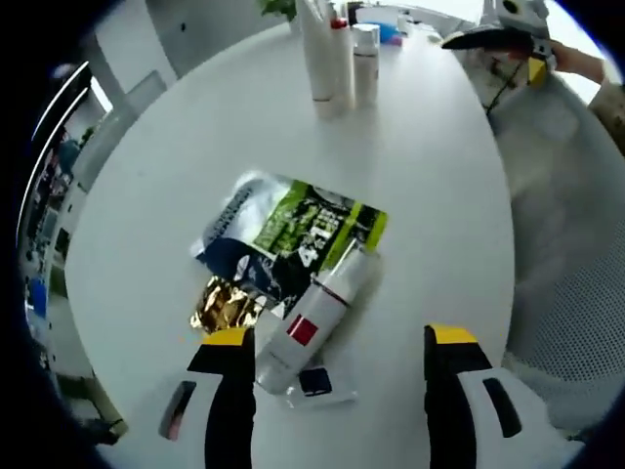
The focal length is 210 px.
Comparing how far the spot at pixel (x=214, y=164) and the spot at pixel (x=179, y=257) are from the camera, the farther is the spot at pixel (x=214, y=164).
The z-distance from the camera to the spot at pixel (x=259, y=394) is 4.9 in.
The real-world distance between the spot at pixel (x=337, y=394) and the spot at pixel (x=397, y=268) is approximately 4.3 in.
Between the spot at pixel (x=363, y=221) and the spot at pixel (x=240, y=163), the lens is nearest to the spot at pixel (x=363, y=221).
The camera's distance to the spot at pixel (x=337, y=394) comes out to 4.9 in.
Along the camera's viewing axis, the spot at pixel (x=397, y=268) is 6.2 in out.
